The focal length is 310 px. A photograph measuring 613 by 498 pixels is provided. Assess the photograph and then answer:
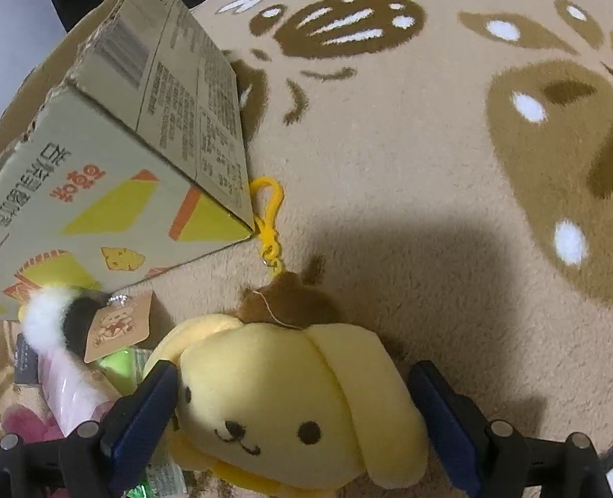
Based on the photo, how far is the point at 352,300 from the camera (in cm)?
12.7

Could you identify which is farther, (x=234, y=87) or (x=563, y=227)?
(x=234, y=87)

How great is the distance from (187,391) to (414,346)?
0.278 ft

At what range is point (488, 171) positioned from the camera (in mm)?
126

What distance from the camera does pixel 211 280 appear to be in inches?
6.08

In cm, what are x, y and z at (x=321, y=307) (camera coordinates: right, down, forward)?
(0.5, 1.9, 10.3)

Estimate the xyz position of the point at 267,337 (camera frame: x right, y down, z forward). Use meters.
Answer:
(-0.012, 0.027, 0.094)

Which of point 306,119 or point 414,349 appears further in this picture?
point 306,119

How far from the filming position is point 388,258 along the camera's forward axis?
0.128 meters

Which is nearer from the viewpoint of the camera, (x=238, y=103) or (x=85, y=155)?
(x=85, y=155)

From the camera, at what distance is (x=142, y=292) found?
0.551ft

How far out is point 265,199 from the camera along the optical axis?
16.1 centimetres

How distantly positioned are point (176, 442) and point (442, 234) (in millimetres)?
133

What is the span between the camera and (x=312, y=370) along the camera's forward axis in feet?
0.276

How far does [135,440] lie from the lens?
0.065 m

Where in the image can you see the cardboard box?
(101, 154)

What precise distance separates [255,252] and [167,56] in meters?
0.102

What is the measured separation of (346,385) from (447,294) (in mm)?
60

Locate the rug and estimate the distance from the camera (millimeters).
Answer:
(448, 169), 133 millimeters
